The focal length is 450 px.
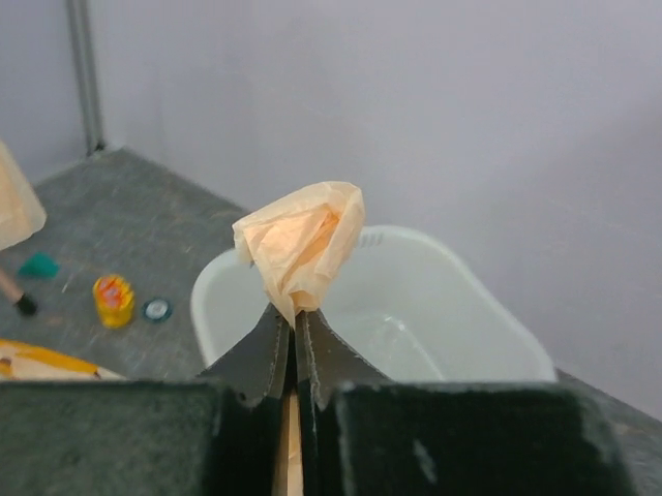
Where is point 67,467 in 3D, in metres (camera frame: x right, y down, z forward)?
(-0.018, 0.015, 0.028)

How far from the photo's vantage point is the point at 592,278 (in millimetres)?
596

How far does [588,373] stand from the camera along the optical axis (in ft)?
2.186

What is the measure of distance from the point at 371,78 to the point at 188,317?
15.90 inches

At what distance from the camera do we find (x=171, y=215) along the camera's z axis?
29.38 inches

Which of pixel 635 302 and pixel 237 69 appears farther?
pixel 237 69

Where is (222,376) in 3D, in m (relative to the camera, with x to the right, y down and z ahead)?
(-0.019, 0.023, 0.077)

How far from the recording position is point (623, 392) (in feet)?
2.146

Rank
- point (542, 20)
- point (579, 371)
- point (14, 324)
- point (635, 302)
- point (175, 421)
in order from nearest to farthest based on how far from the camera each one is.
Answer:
point (175, 421) < point (542, 20) < point (14, 324) < point (635, 302) < point (579, 371)

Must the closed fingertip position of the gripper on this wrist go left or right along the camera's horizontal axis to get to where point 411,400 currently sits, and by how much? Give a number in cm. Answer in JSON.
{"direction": "right", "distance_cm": 1.8}

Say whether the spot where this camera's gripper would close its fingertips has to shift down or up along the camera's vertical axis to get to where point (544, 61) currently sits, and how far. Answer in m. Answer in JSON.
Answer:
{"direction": "up", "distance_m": 0.221}

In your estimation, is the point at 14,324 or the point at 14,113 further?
the point at 14,113

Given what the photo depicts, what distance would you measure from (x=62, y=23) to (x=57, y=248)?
0.399m

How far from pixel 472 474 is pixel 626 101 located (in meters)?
0.573

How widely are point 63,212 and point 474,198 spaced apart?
632 mm

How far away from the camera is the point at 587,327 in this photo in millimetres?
633

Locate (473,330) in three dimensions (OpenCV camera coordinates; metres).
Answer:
(0.173, 0.101, 0.562)

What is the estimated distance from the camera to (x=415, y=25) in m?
0.539

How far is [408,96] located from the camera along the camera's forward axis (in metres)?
0.584

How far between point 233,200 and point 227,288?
35.5cm

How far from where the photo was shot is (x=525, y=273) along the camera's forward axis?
634 millimetres

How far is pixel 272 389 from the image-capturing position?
0.072 m

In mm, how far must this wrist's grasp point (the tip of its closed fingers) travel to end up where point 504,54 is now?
482

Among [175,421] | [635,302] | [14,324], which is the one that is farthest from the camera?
[635,302]

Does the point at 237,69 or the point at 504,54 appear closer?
the point at 504,54

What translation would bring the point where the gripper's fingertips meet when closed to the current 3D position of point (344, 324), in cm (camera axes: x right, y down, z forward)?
(3.1, 9.2, 48.9)

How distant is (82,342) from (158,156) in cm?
43.4
